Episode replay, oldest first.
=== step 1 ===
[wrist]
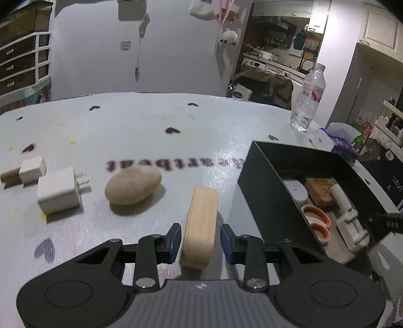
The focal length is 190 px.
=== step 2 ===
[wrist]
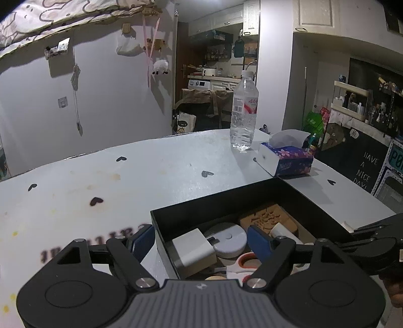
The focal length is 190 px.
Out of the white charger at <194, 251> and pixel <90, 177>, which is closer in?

The white charger at <194, 251>.

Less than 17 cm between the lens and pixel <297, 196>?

No.

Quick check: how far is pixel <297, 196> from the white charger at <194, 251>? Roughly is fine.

16 cm.

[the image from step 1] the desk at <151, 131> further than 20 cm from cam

Yes.

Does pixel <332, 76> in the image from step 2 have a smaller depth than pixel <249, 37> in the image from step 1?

Yes.

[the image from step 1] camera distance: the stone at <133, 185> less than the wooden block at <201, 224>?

No.

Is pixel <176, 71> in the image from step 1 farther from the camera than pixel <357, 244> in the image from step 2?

Yes.

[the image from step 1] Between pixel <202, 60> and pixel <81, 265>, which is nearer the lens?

Pixel <81, 265>.

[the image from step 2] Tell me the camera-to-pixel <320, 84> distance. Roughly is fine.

149 cm.

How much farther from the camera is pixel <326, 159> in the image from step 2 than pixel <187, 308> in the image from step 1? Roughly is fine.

131 cm.

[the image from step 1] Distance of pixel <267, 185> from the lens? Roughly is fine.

19 cm.

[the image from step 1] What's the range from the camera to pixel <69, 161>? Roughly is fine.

23 cm.

